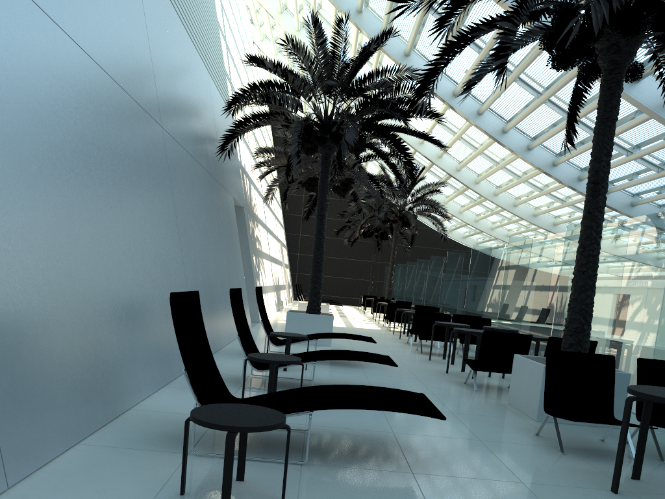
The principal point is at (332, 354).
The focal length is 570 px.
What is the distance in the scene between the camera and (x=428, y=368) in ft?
33.1

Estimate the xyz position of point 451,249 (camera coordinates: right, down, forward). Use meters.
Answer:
(7.73, -6.86, 36.73)

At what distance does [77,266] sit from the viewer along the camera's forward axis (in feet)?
14.6

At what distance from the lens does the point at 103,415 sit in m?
4.60

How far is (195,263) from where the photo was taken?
8.72m

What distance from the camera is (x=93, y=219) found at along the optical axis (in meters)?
4.90

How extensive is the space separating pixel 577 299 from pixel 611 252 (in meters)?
2.33

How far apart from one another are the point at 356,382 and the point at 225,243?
17.8 ft

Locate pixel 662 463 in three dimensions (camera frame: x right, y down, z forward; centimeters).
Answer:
(299, 98, 512)

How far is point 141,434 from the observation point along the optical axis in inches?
176

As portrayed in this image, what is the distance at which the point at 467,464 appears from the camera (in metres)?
4.52

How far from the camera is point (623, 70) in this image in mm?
6445

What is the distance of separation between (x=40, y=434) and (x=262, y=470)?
1439 mm

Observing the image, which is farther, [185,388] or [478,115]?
[478,115]

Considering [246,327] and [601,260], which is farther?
[601,260]

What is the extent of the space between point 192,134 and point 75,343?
6708 mm

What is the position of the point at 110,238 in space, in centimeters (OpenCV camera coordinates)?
(-206, -108, 525)

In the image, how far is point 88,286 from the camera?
463 cm

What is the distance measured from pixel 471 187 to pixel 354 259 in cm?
1359

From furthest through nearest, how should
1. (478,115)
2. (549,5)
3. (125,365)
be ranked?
(478,115) → (549,5) → (125,365)

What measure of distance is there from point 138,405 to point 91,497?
7.40 ft

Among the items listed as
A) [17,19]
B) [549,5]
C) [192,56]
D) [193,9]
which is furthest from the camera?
[193,9]

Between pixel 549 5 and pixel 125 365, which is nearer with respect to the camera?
pixel 125 365
